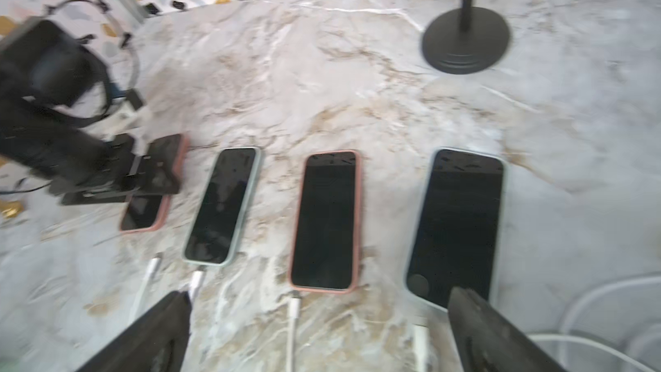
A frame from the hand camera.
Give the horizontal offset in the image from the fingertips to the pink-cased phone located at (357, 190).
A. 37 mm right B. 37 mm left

A. 37 mm right

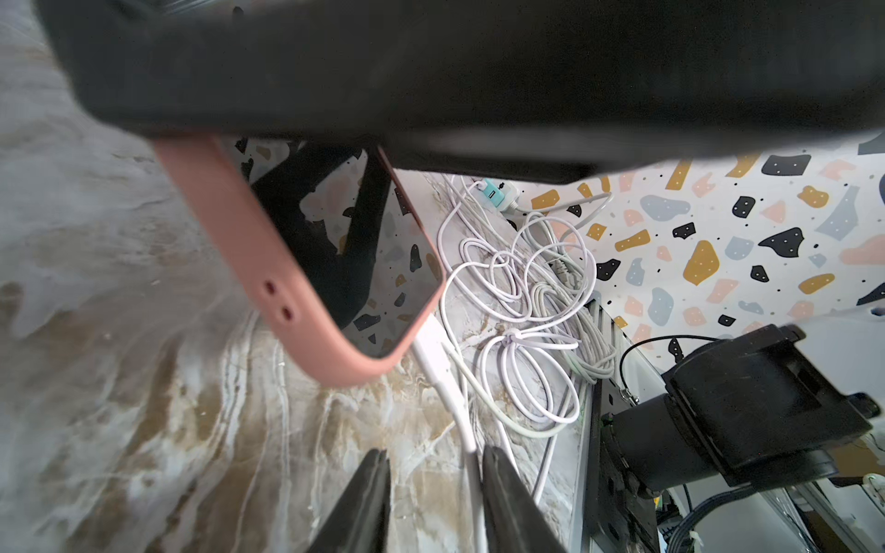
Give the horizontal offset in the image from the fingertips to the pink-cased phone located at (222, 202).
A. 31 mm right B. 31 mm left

B. 31 mm left

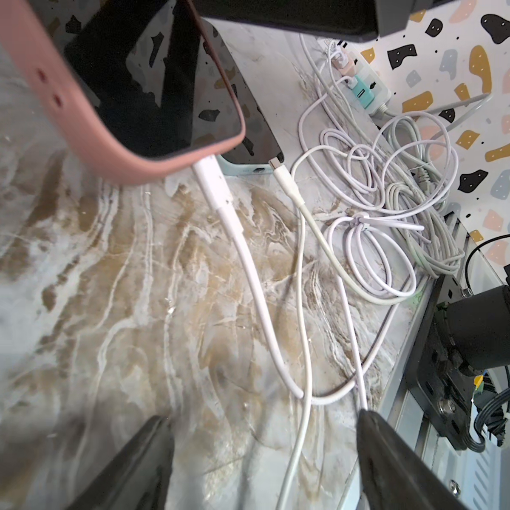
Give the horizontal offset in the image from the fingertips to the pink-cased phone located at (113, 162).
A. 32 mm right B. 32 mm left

B. 32 mm left

